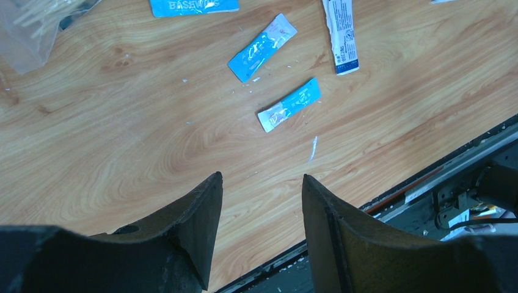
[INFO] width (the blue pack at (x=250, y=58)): 0.9 inches.
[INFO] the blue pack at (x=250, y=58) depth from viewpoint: 10.2 inches.
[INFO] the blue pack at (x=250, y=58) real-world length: 2.9 inches.
